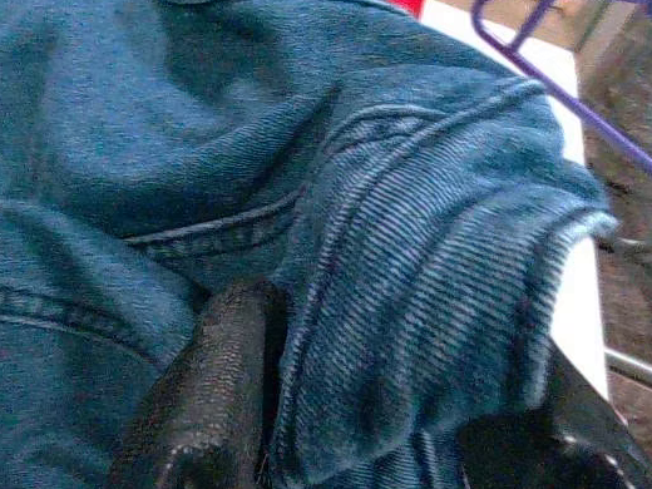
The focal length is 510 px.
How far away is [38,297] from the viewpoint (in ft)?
0.390

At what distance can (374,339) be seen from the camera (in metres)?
0.066

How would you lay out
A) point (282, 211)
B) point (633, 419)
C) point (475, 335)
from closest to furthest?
point (475, 335)
point (282, 211)
point (633, 419)

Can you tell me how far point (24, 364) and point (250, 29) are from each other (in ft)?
0.321

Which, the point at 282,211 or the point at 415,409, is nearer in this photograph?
the point at 415,409

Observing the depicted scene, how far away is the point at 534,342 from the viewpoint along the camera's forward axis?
5.9 cm

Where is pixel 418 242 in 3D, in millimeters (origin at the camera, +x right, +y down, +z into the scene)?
(12, 0, 67)

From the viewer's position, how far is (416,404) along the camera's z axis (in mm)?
63

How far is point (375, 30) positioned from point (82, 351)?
0.333 ft

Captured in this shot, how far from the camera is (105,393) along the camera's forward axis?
11.8cm

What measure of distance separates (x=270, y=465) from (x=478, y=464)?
0.030m

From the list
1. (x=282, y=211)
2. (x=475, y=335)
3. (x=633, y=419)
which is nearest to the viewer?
(x=475, y=335)

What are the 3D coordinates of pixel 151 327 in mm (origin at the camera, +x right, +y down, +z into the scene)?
(-41, 19, 115)

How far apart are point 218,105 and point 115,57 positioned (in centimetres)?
3.5

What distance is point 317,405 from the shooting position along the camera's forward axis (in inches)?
2.75

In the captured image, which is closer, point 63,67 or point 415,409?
point 415,409

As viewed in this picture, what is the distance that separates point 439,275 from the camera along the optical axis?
64mm

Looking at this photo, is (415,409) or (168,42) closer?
(415,409)

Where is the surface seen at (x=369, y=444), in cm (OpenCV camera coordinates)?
(0.6, 2.7, 6.8)

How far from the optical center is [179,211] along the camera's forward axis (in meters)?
0.121

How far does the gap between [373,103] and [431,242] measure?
36 mm

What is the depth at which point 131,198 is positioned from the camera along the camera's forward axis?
11.9 cm

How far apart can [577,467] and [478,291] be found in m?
0.023
